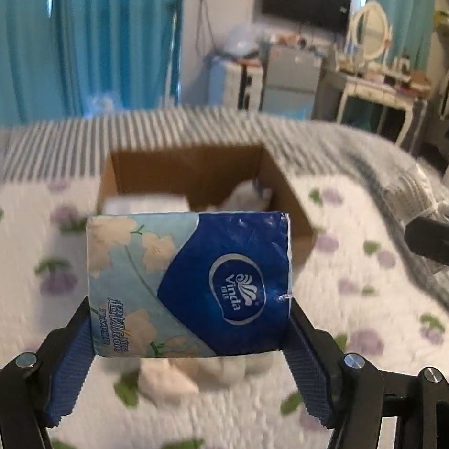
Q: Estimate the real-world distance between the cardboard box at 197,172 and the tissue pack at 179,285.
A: 0.333 m
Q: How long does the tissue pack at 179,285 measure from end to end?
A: 0.070 m
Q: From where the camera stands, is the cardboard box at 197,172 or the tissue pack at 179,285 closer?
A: the tissue pack
